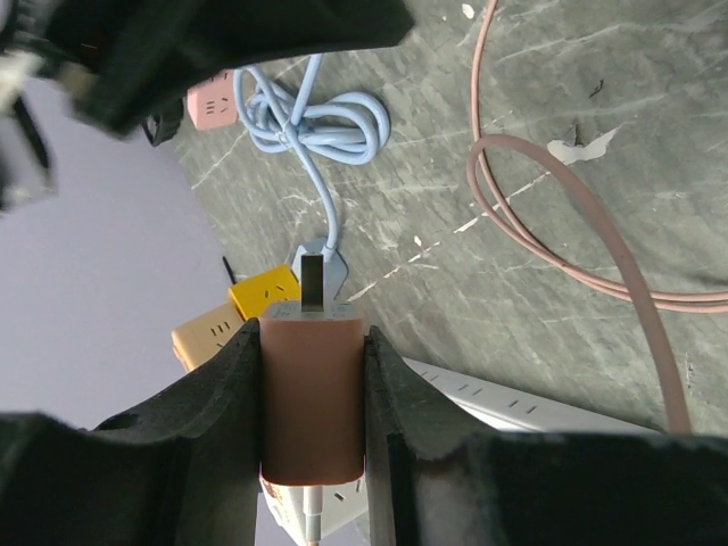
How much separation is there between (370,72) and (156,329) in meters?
0.505

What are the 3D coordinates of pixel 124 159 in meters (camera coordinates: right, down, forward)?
(-0.355, -0.168, 0.708)

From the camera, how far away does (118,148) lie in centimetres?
71.0

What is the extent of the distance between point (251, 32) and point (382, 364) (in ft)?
0.394

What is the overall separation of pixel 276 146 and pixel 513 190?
21.8 cm

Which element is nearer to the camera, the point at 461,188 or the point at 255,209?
the point at 461,188

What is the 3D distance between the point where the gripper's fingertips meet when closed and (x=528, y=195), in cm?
14.5

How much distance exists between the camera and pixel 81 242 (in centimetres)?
65.2

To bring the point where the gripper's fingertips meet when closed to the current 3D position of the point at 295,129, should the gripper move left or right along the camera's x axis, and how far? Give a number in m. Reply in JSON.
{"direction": "left", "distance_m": 0.037}

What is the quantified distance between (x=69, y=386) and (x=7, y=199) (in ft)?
1.727

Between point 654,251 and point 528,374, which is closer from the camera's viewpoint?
point 654,251

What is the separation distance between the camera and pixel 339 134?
0.328m

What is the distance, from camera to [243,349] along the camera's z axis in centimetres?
11.5

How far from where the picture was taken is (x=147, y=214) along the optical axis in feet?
2.302

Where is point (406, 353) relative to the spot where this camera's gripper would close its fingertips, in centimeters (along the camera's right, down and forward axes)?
(4.7, 4.7, 25.2)

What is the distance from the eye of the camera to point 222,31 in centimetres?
15.5

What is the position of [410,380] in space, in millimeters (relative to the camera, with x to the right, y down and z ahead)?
(9, 22, 100)

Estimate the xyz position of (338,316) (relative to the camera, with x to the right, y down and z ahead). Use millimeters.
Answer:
(-7, 11, 122)

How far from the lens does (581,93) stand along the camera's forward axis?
0.203m

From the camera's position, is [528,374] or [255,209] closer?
[528,374]

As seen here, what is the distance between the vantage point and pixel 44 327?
606mm

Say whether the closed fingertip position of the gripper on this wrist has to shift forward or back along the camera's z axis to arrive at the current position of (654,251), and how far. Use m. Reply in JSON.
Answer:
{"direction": "forward", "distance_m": 0.056}

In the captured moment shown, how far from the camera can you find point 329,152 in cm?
34.3

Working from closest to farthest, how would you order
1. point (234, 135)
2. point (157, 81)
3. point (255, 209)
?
point (157, 81), point (234, 135), point (255, 209)

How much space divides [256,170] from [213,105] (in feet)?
0.255

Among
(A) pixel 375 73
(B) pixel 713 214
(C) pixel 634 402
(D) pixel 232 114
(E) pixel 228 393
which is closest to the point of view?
(E) pixel 228 393

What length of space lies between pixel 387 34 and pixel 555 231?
0.396ft
